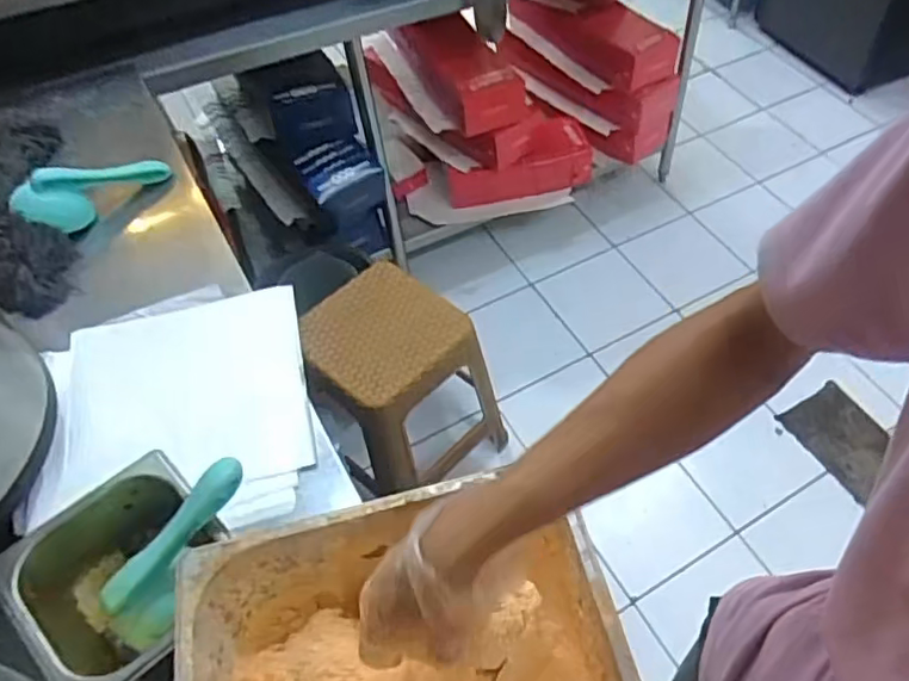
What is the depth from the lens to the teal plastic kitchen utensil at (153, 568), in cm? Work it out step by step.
Edge pixels: (242, 478), (109, 627)
Actual size across the view ~ 17.6 cm
Apparent size = sqrt((242 - 109)**2 + (627 - 478)**2) = 200 px
Focal length ~ 690 px
Distance from the camera = focal length * actual size / apparent size = 690 * 17.6 / 200 = 60.7 cm
